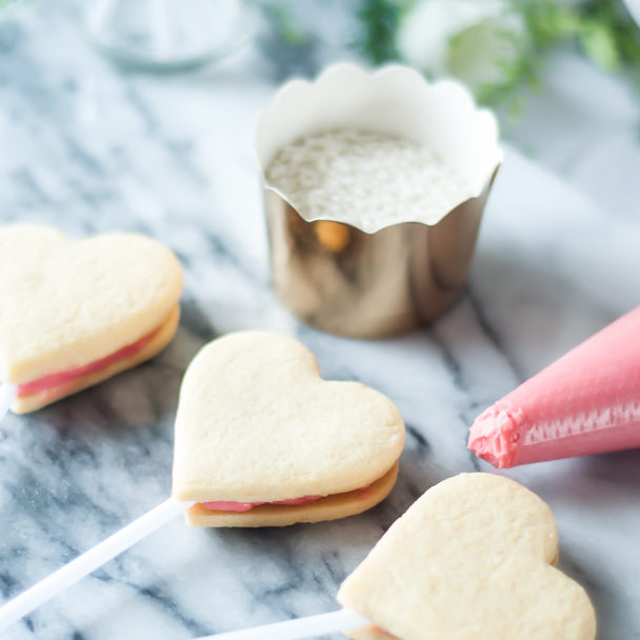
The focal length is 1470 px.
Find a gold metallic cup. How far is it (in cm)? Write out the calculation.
Location: (400, 251)
Endpoints: (356, 336), (398, 65)
Apparent size = √((398 - 356)² + (336 - 65)²) = 274 px
Real size ≈ 7.0 cm
Distance from the camera = focal length × real size / apparent size = 1470 × 7.0 / 274 = 37.6 cm
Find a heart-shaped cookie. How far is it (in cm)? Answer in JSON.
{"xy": [476, 591], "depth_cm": 31.8}
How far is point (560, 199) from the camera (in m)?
0.421
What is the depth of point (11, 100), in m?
0.445
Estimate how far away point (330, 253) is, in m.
0.365
